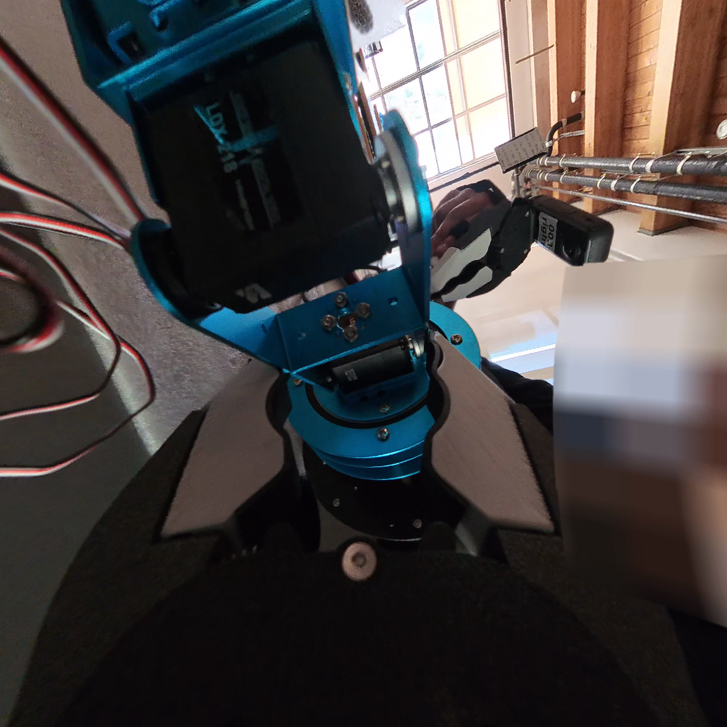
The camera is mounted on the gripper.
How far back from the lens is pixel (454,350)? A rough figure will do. 12 centimetres.
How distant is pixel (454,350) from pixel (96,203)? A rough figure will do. 16 centimetres.
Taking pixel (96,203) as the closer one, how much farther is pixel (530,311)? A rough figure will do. 291 centimetres.
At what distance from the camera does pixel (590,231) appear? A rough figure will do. 27 centimetres.
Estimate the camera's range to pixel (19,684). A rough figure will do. 8 centimetres.
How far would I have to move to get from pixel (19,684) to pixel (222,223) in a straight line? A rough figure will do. 13 centimetres.
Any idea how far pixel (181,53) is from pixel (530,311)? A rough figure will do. 347 centimetres.
